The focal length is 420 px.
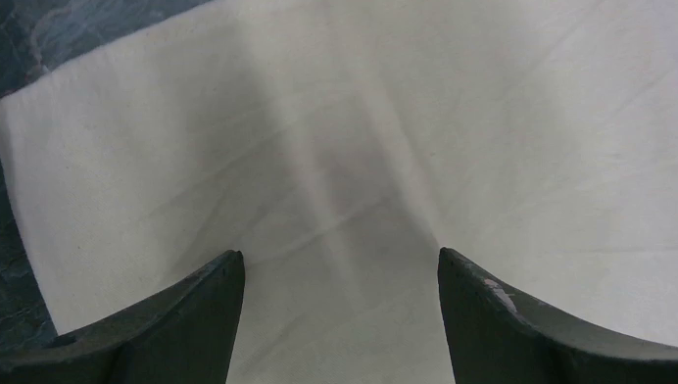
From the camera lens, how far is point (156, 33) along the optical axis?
15.2 cm

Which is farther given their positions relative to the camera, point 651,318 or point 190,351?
point 651,318

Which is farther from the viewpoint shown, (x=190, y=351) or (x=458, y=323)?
(x=458, y=323)

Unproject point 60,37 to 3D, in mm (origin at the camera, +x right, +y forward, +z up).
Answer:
(-101, 155, 56)

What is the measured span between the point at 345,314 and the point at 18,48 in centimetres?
15.2

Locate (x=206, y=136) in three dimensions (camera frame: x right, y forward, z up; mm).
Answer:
(-47, 151, 19)

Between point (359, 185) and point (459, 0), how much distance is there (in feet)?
0.253

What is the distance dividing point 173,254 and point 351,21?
0.104 meters

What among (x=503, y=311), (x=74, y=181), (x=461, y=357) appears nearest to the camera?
(x=503, y=311)

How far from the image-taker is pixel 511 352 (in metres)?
0.081

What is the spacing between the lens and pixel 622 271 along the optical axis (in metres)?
0.154

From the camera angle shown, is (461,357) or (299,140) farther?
(299,140)

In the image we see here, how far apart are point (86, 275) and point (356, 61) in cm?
12.2

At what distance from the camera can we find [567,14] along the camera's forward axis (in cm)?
15.7

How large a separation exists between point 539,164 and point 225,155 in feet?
0.373

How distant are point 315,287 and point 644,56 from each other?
0.149m

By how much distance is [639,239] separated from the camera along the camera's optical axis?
15.4cm

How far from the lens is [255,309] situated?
0.150 meters

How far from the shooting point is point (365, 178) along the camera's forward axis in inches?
5.99

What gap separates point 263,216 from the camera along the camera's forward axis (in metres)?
0.151

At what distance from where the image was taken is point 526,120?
155 millimetres

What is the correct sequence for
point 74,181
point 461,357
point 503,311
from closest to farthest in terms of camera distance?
point 503,311 → point 461,357 → point 74,181

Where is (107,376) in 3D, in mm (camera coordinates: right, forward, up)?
(-35, 62, -28)
